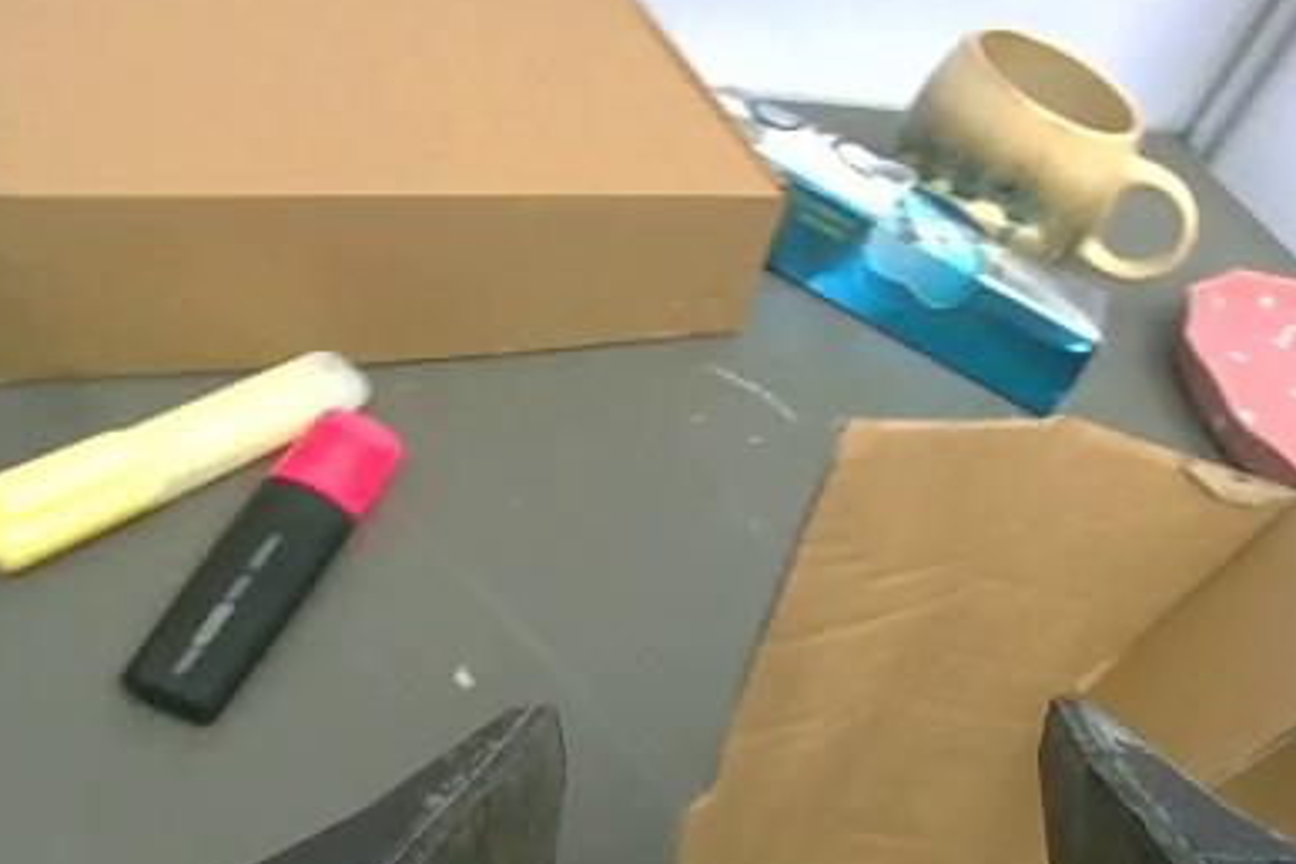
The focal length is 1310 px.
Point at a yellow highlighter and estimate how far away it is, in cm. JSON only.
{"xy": [82, 490], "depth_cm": 32.8}
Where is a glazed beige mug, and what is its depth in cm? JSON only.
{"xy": [1019, 132], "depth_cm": 53.9}
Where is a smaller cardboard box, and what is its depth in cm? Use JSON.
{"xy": [252, 128], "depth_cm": 37.5}
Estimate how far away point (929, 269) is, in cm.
53.0
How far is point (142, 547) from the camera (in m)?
0.341
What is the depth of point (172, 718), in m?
0.313
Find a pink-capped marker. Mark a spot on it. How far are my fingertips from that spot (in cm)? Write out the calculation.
Where the fingertips would meet: at (795, 736), depth ≈ 14.9 cm
Pink-capped marker: at (259, 567), depth ≈ 33.5 cm
Forward = object depth - fingertip depth = 33.5 - 14.9 = 18.6 cm
Right of the fingertips ≈ -13.6 cm
Down from the fingertips ≈ -1.9 cm
Distance = √(forward² + right² + down²) = √(18.6² + (-13.6)² + (-1.9)²) = 23.1 cm
